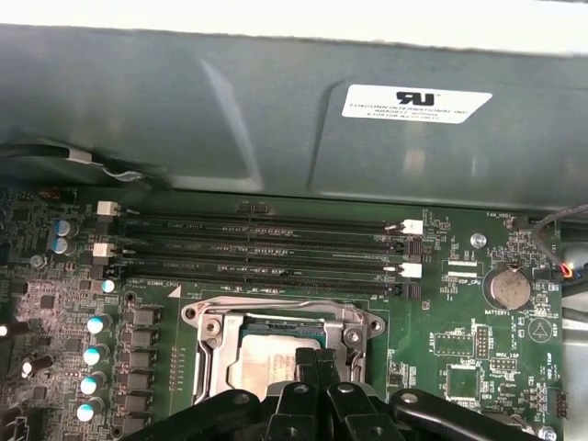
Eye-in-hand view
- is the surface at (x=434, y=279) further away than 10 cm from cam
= yes
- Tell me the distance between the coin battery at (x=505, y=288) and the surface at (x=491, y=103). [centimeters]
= 13
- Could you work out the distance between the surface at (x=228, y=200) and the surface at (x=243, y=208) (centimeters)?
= 1
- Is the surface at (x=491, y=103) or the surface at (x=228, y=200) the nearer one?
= surface at (x=491, y=103)
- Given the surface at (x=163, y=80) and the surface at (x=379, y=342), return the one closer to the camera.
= surface at (x=163, y=80)
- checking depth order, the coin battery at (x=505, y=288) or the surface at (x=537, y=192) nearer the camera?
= surface at (x=537, y=192)
